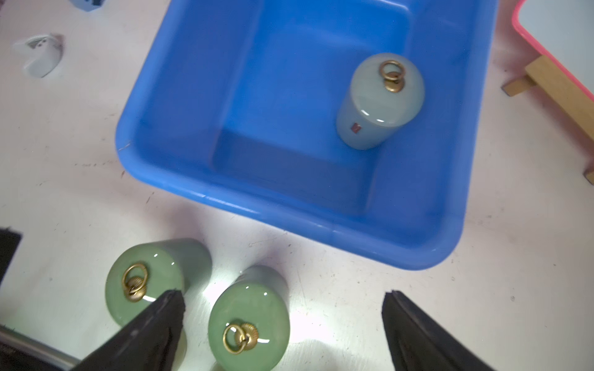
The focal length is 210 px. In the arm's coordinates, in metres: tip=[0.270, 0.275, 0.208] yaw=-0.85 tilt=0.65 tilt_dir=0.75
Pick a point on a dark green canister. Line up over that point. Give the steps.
Dark green canister: at (249, 321)
Where the gripper would land: (292, 252)
Error right in the image: about -0.040 m
Error up in the image: about -0.050 m
Image right, in the arm's axes = (cos(yaw), sin(yaw)) = (cos(-0.85), sin(-0.85)) = (0.660, -0.751)
Image up, in the arm's axes = (-sin(yaw), cos(yaw)) = (0.751, 0.660)
Move = error right * image right + error up * image up = -0.040 * (0.660, -0.751) + (-0.050) * (0.751, 0.660) = (-0.064, -0.003) m
Goal = tip + move = (0.270, 0.275) + (-0.064, -0.003) = (0.206, 0.272) m
Distance to move = sqrt((-0.064)^2 + (-0.003)^2) = 0.064 m
Already lined up (within 0.02 m)? 0.064 >= 0.02, so no
